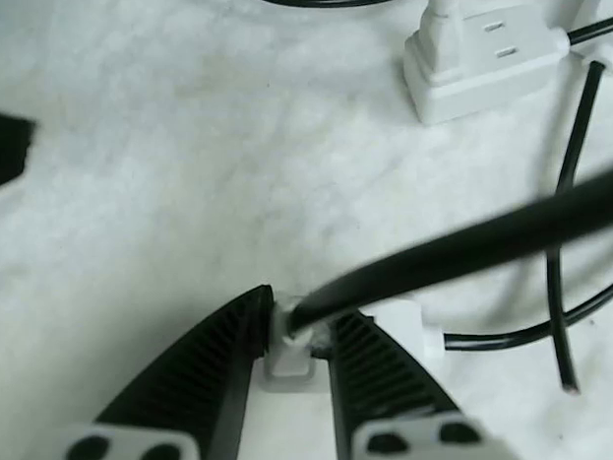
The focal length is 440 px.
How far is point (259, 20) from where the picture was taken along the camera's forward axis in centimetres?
17.8

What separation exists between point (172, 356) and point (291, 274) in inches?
2.40

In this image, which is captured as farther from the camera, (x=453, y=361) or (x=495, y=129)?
(x=495, y=129)

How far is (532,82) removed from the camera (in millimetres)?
165

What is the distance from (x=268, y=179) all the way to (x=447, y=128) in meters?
0.069

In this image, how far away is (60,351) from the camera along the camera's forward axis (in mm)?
147

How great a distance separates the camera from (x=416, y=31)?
161 mm

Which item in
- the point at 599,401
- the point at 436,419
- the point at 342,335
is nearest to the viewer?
the point at 436,419

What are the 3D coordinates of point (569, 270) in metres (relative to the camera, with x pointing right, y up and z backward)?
(0.088, -0.014, -0.148)

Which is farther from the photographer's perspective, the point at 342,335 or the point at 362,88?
the point at 362,88

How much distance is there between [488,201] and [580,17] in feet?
0.278

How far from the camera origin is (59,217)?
0.521 feet

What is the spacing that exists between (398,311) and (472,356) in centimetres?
3.1

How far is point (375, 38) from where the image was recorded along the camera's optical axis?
174mm

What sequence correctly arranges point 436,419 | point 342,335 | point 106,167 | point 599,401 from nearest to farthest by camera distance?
1. point 436,419
2. point 342,335
3. point 599,401
4. point 106,167

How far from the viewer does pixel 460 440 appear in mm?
73

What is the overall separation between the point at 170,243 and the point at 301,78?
79 mm

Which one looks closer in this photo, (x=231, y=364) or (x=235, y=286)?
(x=231, y=364)

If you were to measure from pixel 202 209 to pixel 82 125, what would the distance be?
0.186 ft

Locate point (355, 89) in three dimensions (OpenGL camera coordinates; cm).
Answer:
(1.9, 5.4, -17.0)

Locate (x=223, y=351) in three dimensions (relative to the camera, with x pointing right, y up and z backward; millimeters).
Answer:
(-19, -28, -102)

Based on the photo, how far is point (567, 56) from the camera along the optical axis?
0.168m

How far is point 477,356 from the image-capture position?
0.142 m
